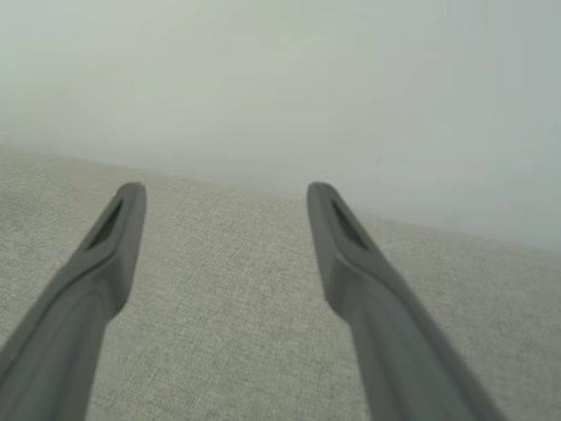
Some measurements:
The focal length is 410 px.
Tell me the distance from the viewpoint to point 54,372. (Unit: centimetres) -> 6 centimetres
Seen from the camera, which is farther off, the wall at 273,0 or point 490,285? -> the wall at 273,0
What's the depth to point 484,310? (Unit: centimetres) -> 26 centimetres
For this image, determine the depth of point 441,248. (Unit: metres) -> 0.31 metres
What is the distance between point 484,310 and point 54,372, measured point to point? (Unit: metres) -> 0.25 metres
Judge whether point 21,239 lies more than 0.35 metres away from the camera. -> no
